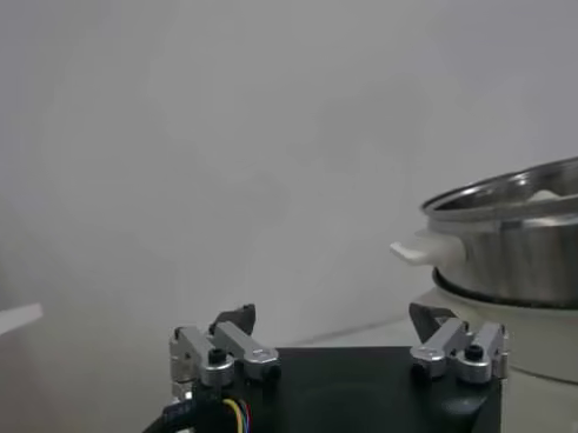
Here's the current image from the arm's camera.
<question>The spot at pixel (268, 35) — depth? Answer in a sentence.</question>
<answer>Its depth is about 64.2 centimeters.</answer>
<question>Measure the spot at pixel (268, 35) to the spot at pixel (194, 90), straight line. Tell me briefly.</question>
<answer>Best guess: 15.2 centimeters.</answer>
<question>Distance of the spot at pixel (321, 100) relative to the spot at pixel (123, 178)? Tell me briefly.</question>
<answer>Close to 36.6 centimeters.</answer>
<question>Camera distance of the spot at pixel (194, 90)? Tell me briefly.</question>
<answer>65.8 centimeters, roughly.</answer>
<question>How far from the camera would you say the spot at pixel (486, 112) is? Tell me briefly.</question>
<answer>About 63.8 centimeters.</answer>
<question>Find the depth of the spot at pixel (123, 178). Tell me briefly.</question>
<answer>Maybe 68.2 centimeters.</answer>
